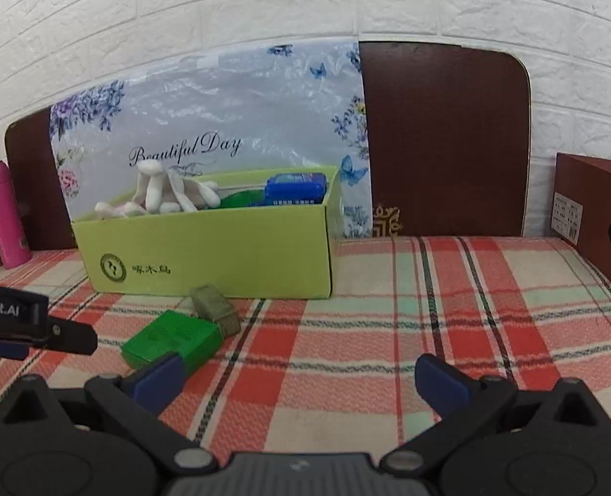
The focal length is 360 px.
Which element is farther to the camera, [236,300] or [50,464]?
[236,300]

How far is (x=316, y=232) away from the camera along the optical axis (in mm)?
287

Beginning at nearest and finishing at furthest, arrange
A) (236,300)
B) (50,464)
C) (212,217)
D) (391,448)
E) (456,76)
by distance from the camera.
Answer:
(50,464), (391,448), (212,217), (236,300), (456,76)

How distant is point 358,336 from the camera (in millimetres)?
268

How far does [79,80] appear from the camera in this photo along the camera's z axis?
435 millimetres

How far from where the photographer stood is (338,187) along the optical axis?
0.398m

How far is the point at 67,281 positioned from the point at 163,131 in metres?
0.233

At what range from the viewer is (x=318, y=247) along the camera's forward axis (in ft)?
0.960

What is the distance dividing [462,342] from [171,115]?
0.415 metres

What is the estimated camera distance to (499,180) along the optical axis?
0.392 m

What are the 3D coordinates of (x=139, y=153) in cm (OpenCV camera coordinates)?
(-22.5, -13.2, 44.5)

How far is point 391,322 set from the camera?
0.916 feet

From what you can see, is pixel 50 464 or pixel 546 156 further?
pixel 546 156

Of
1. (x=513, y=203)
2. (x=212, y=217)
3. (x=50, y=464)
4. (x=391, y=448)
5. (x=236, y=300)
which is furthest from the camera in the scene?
(x=513, y=203)

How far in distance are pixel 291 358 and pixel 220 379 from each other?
5.4cm

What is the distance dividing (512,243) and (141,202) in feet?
1.362

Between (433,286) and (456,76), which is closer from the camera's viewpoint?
(433,286)

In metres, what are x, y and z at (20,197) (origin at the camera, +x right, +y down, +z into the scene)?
(-0.532, -0.103, 0.514)

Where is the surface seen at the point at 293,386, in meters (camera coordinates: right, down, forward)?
(-0.007, 0.091, 0.225)

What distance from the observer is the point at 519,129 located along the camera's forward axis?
1.196 feet

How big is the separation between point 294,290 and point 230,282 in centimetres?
5.8

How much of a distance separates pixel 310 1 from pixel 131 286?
389 mm

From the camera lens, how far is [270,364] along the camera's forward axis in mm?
247
